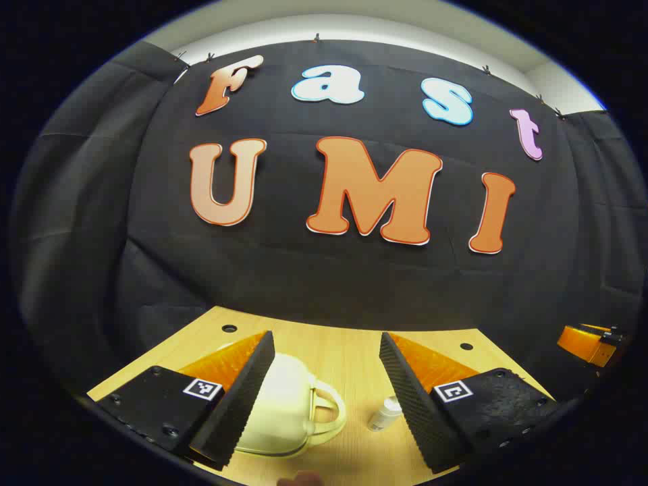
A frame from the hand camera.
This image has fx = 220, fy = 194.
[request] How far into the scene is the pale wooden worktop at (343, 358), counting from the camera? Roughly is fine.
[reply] The camera is 0.58m from the pale wooden worktop at (343, 358).
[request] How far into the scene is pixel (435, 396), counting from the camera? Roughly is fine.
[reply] The camera is 0.06m from pixel (435, 396).
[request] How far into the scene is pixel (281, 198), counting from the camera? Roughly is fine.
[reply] The camera is 0.63m from pixel (281, 198).
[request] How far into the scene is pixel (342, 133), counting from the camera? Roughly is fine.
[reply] The camera is 0.55m from pixel (342, 133).
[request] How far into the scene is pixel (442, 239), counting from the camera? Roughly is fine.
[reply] The camera is 0.60m from pixel (442, 239).
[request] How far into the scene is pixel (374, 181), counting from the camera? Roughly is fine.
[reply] The camera is 0.59m from pixel (374, 181).
